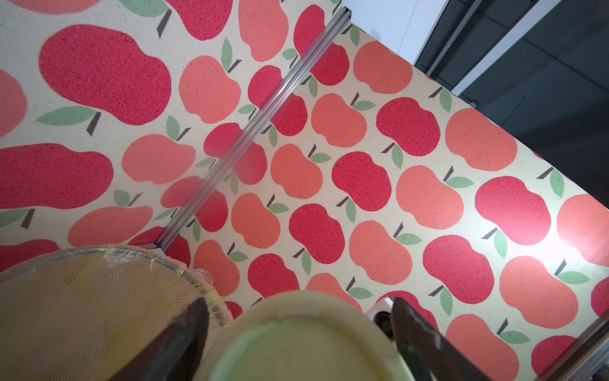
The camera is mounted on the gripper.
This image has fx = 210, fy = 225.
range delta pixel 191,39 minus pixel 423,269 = -185 mm
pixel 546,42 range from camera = 2126 mm
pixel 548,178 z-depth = 560 mm
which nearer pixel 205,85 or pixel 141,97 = pixel 141,97
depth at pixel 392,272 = 614 mm
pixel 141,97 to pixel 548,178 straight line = 981 mm
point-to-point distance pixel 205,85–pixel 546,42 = 3332 mm
